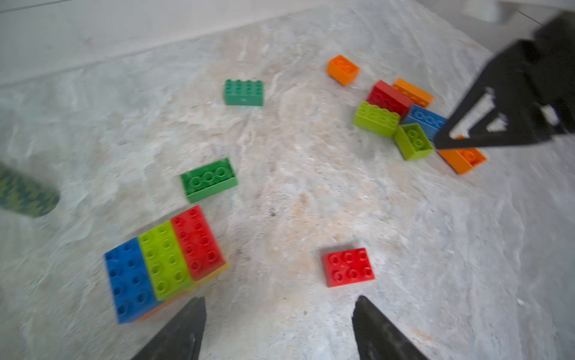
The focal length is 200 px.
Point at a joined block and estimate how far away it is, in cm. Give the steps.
Position in the image: (410, 138)
Opposite edges: (404, 125), (422, 158)
Size in pixels = √((422 − 404)² + (158 − 125)²) = 38 px
Real size ≈ 5.2 cm
Distance from the camera = focal length × real size ÷ size in pixels = 200 × 5.2 ÷ 38 = 27.4 cm
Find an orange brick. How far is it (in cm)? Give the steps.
Position in the image: (342, 69)
Opposite edges: (329, 61), (354, 79)
Size in pixels = √((354 − 329)² + (79 − 61)²) = 31 px
Real size ≈ 5.2 cm
Distance from the camera = focal length × real size ÷ size in pixels = 200 × 5.2 ÷ 31 = 33.5 cm
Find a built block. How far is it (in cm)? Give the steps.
Position in the image: (346, 265)
Opposite edges: (324, 271), (370, 263)
Size in pixels = √((370 − 324)² + (271 − 263)²) = 47 px
Real size ≈ 4.9 cm
Distance from the camera = focal length × real size ÷ size in pixels = 200 × 4.9 ÷ 47 = 20.9 cm
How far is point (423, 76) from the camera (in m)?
0.380
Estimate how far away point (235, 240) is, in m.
0.235
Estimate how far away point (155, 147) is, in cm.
28.3
